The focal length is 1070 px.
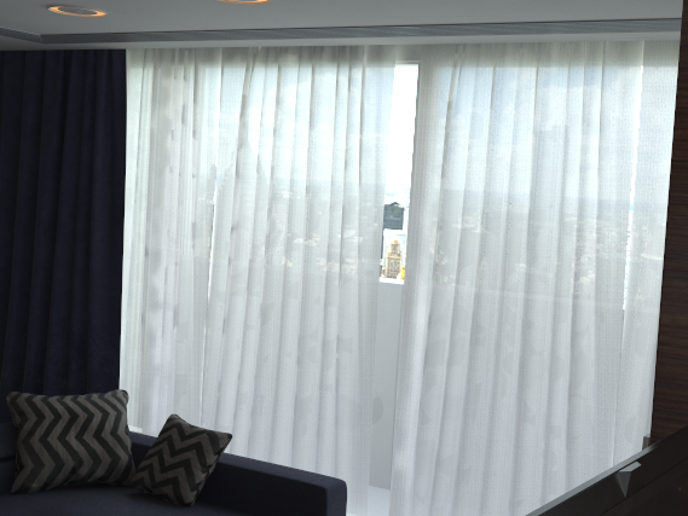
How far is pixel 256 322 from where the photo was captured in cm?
587

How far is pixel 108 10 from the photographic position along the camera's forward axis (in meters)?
4.79

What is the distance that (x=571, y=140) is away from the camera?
4749mm

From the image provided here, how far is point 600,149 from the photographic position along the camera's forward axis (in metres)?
4.64

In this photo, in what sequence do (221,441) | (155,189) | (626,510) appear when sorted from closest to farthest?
(626,510) < (221,441) < (155,189)

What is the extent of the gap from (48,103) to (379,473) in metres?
3.00

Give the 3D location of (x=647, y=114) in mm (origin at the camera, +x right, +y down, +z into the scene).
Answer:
(1319, -626, 4557)

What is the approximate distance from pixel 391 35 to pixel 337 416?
1945mm

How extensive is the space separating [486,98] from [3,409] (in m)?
3.69

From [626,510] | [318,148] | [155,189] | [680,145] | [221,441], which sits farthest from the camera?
[155,189]

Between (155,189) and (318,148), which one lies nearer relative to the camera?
(318,148)

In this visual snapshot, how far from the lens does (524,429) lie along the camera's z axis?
16.0 ft

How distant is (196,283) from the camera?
6.04 meters

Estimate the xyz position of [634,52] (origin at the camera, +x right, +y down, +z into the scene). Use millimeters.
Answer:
(1270, -901, 4591)

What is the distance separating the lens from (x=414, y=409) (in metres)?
5.26

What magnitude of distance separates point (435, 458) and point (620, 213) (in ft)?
4.91

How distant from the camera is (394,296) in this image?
546cm

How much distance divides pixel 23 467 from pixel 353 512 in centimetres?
162

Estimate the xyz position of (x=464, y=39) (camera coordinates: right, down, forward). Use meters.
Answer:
(0.55, -1.00, 4.84)

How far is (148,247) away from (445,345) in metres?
1.97

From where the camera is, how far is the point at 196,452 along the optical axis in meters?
5.08

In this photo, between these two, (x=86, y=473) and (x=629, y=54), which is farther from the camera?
(x=86, y=473)

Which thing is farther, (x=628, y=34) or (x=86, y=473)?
(x=86, y=473)
